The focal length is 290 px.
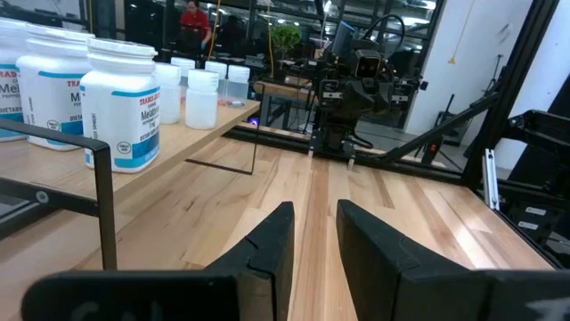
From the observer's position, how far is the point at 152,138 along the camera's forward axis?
210 millimetres

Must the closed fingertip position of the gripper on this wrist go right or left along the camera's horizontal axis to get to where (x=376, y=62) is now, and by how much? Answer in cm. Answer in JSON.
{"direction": "right", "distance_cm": 16.4}

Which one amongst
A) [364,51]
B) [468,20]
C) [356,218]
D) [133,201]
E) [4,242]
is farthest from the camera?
[468,20]

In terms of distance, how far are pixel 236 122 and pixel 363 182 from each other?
0.374 metres

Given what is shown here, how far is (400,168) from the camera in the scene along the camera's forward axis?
773 millimetres

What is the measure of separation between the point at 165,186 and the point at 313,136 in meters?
0.436

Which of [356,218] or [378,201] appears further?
[378,201]

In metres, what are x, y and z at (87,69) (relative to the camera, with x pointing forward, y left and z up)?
(0.205, 0.143, 0.068)

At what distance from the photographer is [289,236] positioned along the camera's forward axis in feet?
0.255

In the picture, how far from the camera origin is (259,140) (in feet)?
2.656

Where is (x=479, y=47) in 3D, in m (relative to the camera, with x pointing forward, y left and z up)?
(3.691, -2.481, 1.498)

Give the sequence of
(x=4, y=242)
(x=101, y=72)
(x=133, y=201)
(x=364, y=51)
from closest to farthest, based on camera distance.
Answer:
(x=101, y=72), (x=4, y=242), (x=133, y=201), (x=364, y=51)

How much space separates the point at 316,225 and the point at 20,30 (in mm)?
397

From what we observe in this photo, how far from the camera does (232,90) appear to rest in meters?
0.454

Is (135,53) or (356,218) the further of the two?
(135,53)

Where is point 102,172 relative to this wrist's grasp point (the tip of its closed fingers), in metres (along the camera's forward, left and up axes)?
(0.048, 0.112, 0.014)

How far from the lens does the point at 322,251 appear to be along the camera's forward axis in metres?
0.397

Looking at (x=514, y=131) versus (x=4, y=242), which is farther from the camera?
(x=514, y=131)

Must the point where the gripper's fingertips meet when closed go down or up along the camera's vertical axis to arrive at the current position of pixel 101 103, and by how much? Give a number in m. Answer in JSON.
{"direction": "up", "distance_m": 0.056}

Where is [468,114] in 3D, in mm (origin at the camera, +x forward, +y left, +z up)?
(713, -452, 122)

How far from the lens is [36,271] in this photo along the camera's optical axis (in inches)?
11.19

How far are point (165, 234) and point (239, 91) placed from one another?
0.777 ft

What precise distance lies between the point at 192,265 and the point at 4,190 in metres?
0.200

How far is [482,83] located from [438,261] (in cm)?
466.3

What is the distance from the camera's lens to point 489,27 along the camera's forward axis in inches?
142.42

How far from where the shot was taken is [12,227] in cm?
32.9

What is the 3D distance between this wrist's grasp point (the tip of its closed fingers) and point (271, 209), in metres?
0.377
